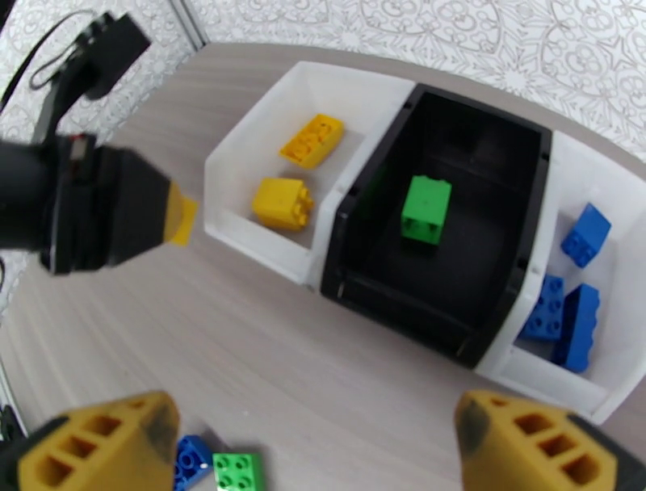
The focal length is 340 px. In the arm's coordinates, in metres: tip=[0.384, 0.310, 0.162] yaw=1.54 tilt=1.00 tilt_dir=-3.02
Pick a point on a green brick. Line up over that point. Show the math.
Green brick: at (427, 198)
Spot straight below the gripper: (372, 416)
Gap right in the picture ≈ 0.055 m
Gap up in the picture ≈ 0.151 m
Picture right, in the arm's axes = (cos(yaw), sin(yaw)) = (cos(1.54), sin(1.54)) = (0.031, 1.000)
Picture up, in the arm's axes = (-sin(yaw), cos(yaw)) = (-1.000, 0.031)
Move = gap right × picture right + gap up × picture up = 0.055 × (0.031, 1.000) + 0.151 × (-1.000, 0.031) = (-0.149, 0.060) m
Goal = tip + move = (0.384, 0.310) + (-0.149, 0.060) = (0.235, 0.370) m
Length of the move = √((-0.149)² + 0.060²) = 0.161 m
Lined up before moving (within 0.02 m)? 0.161 ≥ 0.02, so no
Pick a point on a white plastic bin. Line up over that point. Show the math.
White plastic bin: at (364, 99)
Spot straight below the gripper: (372, 416)
Gap right in the picture ≈ 0.020 m, ignoring height (the point only appears left of the landing spot because of the viewpoint)
Gap up in the picture ≈ 0.257 m
Picture right, in the arm's axes = (cos(yaw), sin(yaw)) = (cos(1.54), sin(1.54)) = (0.031, 1.000)
Picture up, in the arm's axes = (-sin(yaw), cos(yaw)) = (-1.000, 0.031)
Move = gap right × picture right + gap up × picture up = 0.020 × (0.031, 1.000) + 0.257 × (-1.000, 0.031) = (-0.256, 0.028) m
Goal = tip + move = (0.384, 0.310) + (-0.256, 0.028) = (0.128, 0.338) m
Length of the move = √((-0.256)² + 0.028²) = 0.258 m
Lined up before moving (within 0.02 m)? 0.258 ≥ 0.02, so no
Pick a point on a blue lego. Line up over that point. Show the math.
Blue lego: at (584, 241)
Spot straight below the gripper: (372, 416)
Gap right in the picture ≈ 0.183 m
Gap up in the picture ≈ 0.099 m
Picture right, in the arm's axes = (cos(yaw), sin(yaw)) = (cos(1.54), sin(1.54)) = (0.031, 1.000)
Picture up, in the arm's axes = (-sin(yaw), cos(yaw)) = (-1.000, 0.031)
Move = gap right × picture right + gap up × picture up = 0.183 × (0.031, 1.000) + 0.099 × (-1.000, 0.031) = (-0.093, 0.186) m
Goal = tip + move = (0.384, 0.310) + (-0.093, 0.186) = (0.291, 0.496) m
Length of the move = √((-0.093)² + 0.186²) = 0.208 m
Lined up before moving (within 0.02 m)? 0.208 ≥ 0.02, so no
